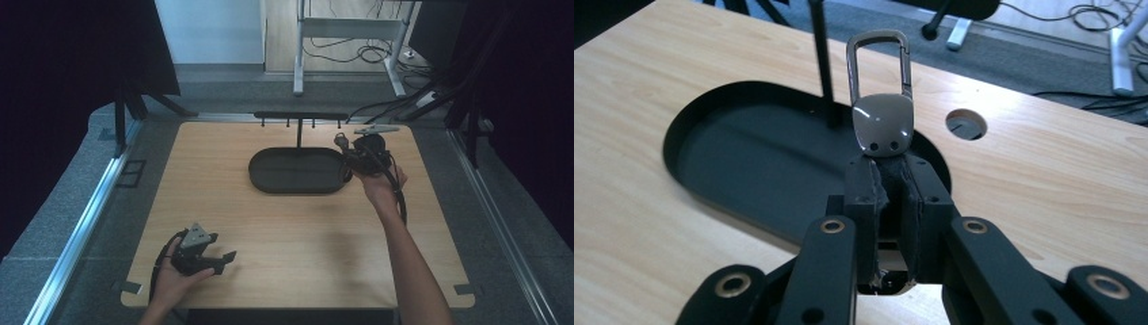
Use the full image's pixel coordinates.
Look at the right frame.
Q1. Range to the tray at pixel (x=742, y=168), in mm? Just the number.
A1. 312

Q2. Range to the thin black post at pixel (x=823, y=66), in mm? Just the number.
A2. 265

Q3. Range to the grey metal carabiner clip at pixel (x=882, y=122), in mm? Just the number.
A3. 109

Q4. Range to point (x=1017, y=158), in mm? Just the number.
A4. 328

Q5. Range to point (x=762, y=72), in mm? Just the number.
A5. 401

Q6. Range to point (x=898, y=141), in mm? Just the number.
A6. 111

